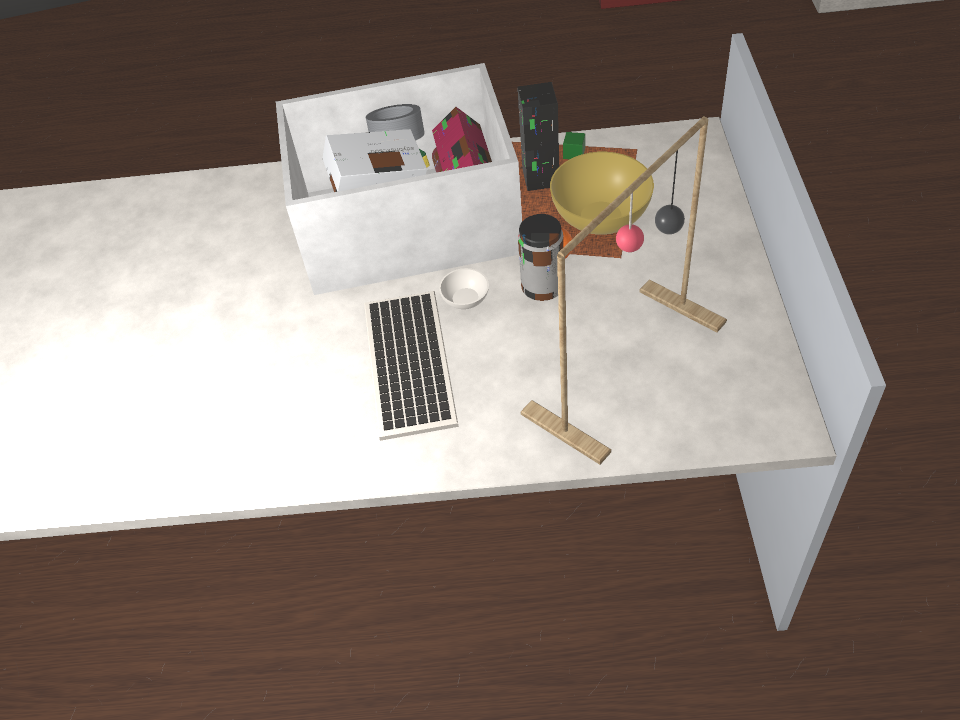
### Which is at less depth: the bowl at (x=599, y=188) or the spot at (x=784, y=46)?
bowl at (x=599, y=188)

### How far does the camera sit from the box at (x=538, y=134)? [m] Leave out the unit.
1.81

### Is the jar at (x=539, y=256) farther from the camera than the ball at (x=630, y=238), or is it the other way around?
jar

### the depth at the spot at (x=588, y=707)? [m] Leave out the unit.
1.90

